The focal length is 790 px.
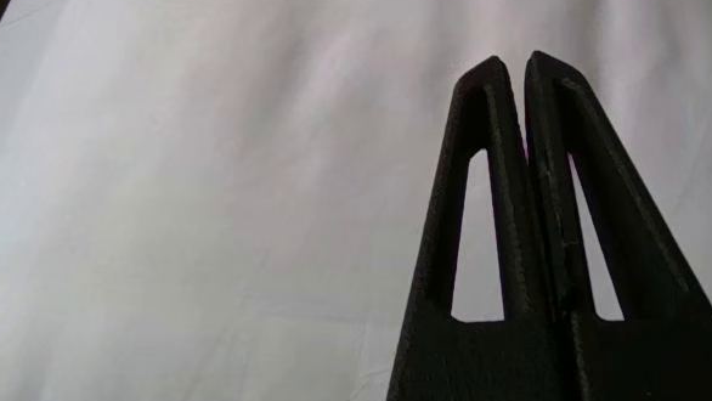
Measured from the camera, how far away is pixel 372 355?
0.28 metres

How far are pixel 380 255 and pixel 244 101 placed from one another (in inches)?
3.24

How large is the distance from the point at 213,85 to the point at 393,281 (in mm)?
106

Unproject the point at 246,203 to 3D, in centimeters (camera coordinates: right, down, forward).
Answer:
(-4.0, 0.0, 29.5)

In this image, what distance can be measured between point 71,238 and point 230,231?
5.5cm

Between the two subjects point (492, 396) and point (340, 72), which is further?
point (340, 72)

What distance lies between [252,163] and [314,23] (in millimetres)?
72

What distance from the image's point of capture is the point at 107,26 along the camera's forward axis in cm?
33.4

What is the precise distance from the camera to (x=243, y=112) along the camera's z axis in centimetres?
31.2

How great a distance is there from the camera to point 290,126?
309 millimetres

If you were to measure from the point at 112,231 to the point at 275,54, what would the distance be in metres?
0.09

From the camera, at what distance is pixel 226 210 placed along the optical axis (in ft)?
0.97

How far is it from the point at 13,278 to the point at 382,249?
0.416 feet

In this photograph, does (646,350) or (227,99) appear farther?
(227,99)

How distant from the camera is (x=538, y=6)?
34.1 cm

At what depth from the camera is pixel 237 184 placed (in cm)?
29.8

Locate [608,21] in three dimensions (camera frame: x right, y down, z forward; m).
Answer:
(0.112, -0.080, 0.338)

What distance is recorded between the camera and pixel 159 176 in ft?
0.98

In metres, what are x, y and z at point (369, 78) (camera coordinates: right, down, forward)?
(0.005, -0.050, 0.320)

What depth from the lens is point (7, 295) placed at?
11.38 inches

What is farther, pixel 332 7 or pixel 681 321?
pixel 332 7
